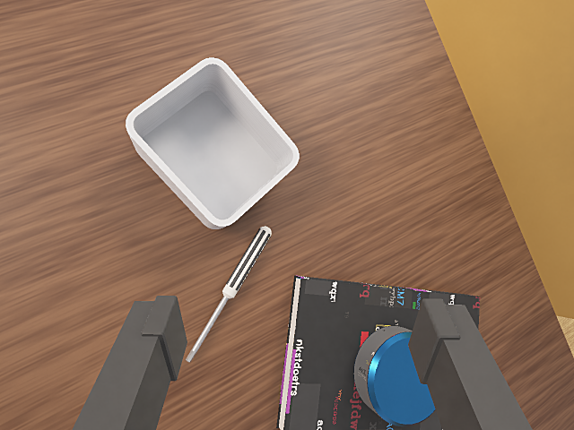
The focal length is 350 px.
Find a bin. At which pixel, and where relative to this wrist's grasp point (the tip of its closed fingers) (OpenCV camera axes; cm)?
[212, 142], offset (-7.7, -11.0, 21.6)

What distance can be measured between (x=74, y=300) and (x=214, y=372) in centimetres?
13.9

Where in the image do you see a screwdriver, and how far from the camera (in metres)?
[236, 280], 0.331 metres

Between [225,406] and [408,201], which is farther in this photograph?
[408,201]

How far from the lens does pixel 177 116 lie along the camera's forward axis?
338mm

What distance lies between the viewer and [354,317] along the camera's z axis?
1.158ft

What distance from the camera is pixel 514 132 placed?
0.686m

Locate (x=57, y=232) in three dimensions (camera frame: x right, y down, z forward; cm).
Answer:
(-19.7, 1.5, 30.4)

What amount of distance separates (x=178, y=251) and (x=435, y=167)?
30.8 centimetres

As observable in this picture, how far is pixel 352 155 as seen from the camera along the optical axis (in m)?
0.393

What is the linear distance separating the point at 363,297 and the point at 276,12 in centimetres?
31.6

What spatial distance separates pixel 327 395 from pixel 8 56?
41.7 centimetres

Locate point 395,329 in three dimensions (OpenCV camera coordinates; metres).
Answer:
(0.106, 0.112, 0.346)

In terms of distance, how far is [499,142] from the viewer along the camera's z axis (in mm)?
724

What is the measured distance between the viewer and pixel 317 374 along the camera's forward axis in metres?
0.337

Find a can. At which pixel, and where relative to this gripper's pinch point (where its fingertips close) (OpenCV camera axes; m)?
(391, 378), offset (0.090, 0.109, 0.191)

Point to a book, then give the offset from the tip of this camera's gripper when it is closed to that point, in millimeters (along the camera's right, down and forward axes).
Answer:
(334, 348), offset (42, 90, 214)

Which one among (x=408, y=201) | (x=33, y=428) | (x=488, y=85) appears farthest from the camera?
(x=488, y=85)

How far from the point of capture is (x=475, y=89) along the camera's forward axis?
721mm

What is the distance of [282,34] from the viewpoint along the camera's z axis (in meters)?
0.380

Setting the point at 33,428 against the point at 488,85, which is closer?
the point at 33,428
